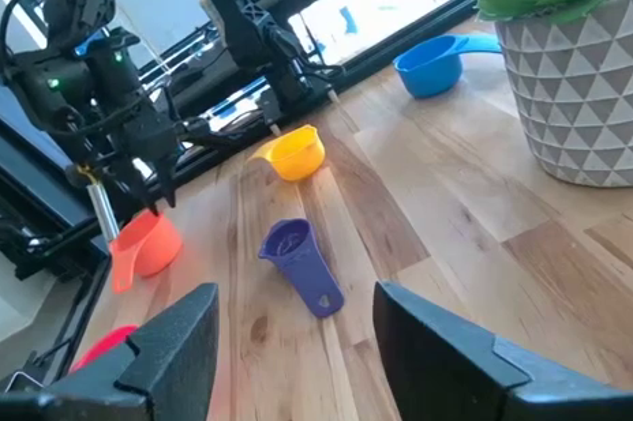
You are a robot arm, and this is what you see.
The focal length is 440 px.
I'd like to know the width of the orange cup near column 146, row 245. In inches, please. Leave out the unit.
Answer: 3.9
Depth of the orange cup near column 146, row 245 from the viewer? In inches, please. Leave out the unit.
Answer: 22.1
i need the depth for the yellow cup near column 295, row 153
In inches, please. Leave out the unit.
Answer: 20.8
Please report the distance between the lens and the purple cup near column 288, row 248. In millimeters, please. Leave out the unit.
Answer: 439
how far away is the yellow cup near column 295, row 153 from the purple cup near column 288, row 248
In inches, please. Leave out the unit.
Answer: 5.6
